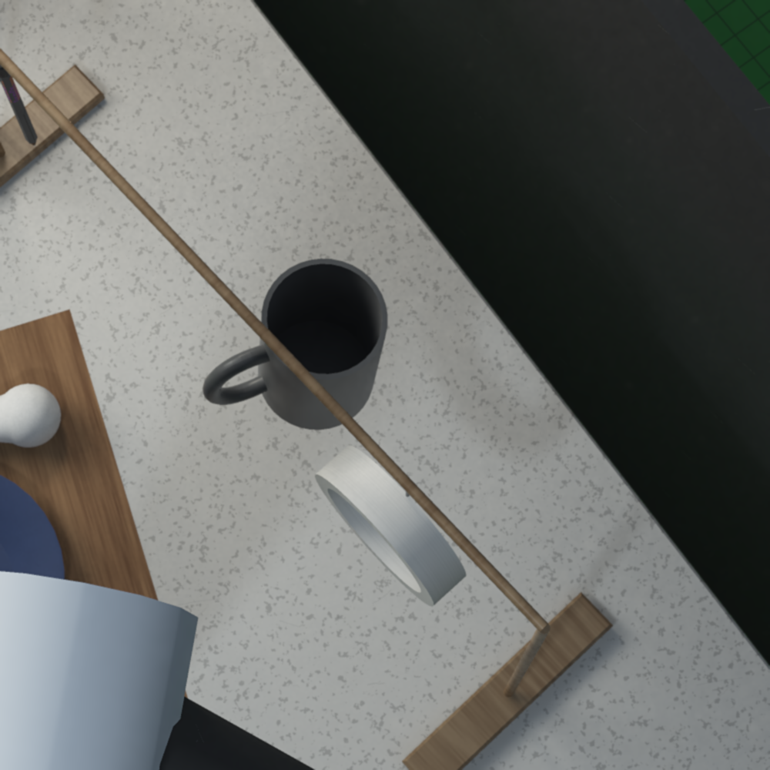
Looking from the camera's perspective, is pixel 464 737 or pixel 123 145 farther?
pixel 123 145

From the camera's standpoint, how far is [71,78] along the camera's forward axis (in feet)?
5.06

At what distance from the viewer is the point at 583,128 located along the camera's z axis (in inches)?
61.77

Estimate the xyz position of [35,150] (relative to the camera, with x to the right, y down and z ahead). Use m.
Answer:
(-0.239, -0.160, 1.531)

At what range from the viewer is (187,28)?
156.4 cm

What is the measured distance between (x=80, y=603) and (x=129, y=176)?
0.87 metres

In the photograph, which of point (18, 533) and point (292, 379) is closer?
point (292, 379)

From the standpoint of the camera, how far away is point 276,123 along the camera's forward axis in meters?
1.55

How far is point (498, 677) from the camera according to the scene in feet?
4.74

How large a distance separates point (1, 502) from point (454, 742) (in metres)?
0.33

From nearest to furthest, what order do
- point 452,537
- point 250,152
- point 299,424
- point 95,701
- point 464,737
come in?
point 95,701 < point 452,537 < point 299,424 < point 464,737 < point 250,152

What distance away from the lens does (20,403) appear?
4.780 feet

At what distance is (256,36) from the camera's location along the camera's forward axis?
156.3cm

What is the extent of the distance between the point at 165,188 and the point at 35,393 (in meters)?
0.18

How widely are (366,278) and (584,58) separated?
1.118 feet

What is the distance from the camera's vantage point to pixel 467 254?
6.987 feet

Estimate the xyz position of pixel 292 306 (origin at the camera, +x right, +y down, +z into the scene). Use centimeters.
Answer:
(-5.2, -4.5, 126.4)
